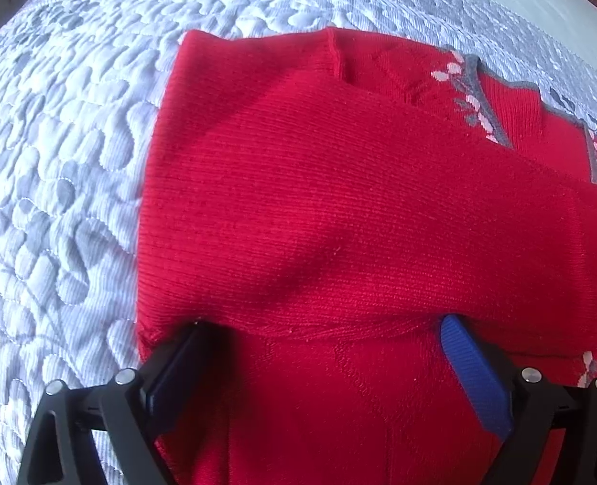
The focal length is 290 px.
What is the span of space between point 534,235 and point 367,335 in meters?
0.09

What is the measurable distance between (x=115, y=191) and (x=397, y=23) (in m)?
0.23

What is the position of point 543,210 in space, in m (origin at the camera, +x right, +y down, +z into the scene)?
(0.125, -0.015, 0.111)

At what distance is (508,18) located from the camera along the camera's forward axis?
0.22 metres

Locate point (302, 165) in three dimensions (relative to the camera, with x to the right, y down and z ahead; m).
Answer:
(0.001, -0.025, 0.092)

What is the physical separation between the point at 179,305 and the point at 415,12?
10.97 inches

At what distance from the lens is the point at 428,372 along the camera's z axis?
0.308 feet

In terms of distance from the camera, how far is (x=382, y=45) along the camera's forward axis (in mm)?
152

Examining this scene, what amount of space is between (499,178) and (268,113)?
105mm

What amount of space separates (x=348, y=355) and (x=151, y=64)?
0.18m

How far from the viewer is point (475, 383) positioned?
73mm

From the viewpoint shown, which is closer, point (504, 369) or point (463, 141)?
point (504, 369)

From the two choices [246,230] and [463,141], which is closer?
[246,230]

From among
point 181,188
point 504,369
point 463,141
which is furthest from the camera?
point 463,141

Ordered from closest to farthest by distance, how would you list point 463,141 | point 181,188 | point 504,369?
point 504,369 → point 181,188 → point 463,141

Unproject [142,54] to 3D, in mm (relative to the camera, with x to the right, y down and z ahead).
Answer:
(-101, -114, 136)

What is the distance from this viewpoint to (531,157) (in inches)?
5.70

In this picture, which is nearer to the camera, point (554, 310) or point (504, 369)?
point (504, 369)

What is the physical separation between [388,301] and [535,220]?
90 mm

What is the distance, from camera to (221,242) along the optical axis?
85mm

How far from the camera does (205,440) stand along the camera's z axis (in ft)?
0.28

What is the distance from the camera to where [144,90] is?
0.420ft

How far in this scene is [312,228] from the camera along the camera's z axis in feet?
0.28
